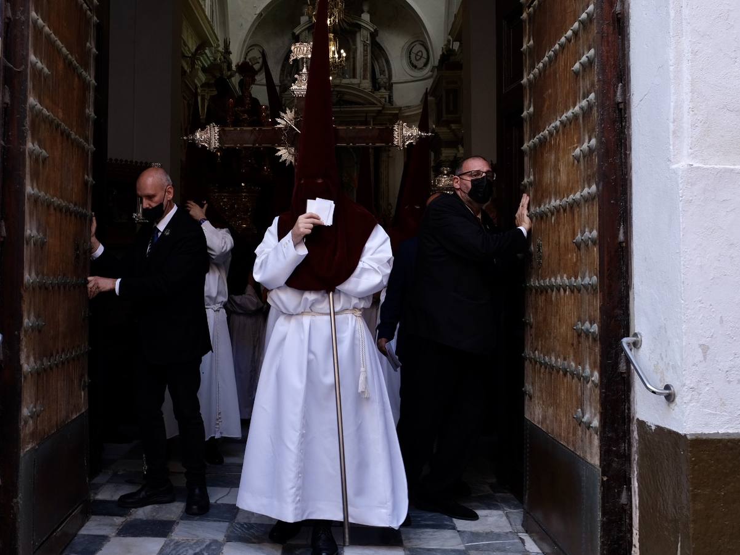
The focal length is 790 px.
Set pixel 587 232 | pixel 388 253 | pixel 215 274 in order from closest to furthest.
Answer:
pixel 587 232
pixel 388 253
pixel 215 274

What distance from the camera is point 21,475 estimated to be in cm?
322

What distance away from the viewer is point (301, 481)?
12.4ft

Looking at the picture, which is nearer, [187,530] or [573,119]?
[573,119]

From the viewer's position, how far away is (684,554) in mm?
2620

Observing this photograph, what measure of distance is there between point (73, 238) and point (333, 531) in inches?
80.2

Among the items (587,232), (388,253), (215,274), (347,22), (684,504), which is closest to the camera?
(684,504)

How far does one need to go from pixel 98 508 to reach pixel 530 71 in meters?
3.41

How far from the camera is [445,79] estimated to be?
42.4 ft

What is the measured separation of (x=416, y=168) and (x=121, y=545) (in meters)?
3.37

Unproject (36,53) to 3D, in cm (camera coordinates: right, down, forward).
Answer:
(-144, -97, 338)

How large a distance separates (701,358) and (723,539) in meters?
0.59

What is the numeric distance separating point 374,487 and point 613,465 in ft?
4.04

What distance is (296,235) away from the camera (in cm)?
368

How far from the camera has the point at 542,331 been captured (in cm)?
393

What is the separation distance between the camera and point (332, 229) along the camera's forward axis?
382cm

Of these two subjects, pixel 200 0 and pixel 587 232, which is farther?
pixel 200 0

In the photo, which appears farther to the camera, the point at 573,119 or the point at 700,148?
the point at 573,119

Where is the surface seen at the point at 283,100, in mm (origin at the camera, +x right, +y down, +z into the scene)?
(-1828, -3739, 16643)

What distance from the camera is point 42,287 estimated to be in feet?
11.6

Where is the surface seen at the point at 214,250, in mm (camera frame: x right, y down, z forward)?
(-1071, -189, 5416)

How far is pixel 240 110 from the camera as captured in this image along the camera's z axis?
10.0 metres

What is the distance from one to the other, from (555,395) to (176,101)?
21.6 ft
